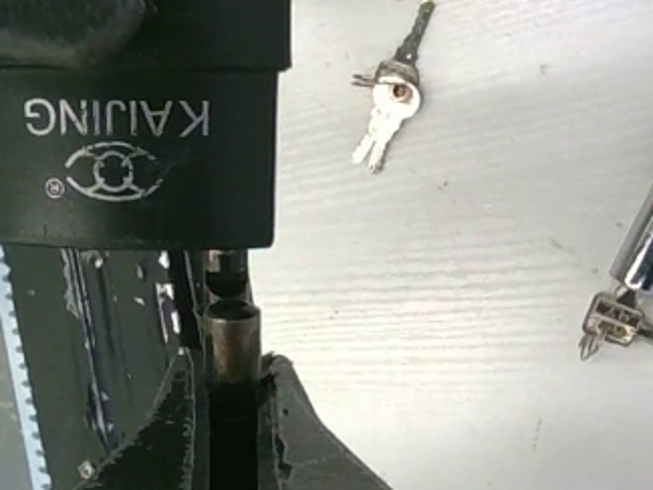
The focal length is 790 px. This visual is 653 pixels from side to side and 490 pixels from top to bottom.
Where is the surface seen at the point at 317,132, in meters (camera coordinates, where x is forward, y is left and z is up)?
(0.373, 0.005, 0.053)

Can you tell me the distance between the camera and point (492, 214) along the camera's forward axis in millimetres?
348

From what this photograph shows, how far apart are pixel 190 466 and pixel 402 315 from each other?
28.3cm

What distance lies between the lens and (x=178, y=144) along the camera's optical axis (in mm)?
116

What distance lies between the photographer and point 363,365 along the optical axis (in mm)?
378

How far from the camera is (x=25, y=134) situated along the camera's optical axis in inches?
4.56

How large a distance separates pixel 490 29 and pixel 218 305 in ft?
0.83

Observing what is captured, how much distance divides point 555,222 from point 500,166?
33mm

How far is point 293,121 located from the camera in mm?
378

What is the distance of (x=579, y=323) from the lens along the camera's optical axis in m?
0.34

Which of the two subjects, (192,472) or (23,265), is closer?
(192,472)

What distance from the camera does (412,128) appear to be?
1.171ft

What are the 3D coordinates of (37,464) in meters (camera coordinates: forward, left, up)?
(0.461, 0.177, -0.134)

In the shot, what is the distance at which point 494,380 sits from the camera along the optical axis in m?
0.35

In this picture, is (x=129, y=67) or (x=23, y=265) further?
(x=23, y=265)

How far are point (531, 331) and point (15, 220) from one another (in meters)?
0.27

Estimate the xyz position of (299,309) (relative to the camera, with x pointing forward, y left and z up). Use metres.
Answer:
(0.388, 0.014, -0.032)

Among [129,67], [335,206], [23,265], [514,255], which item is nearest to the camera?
[129,67]

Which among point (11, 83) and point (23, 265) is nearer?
point (11, 83)

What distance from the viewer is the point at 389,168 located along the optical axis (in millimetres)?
362

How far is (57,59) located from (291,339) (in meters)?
0.30

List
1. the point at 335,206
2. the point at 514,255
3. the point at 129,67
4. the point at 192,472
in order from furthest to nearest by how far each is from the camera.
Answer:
the point at 335,206
the point at 514,255
the point at 129,67
the point at 192,472

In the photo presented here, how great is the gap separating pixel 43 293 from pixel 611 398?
303 millimetres
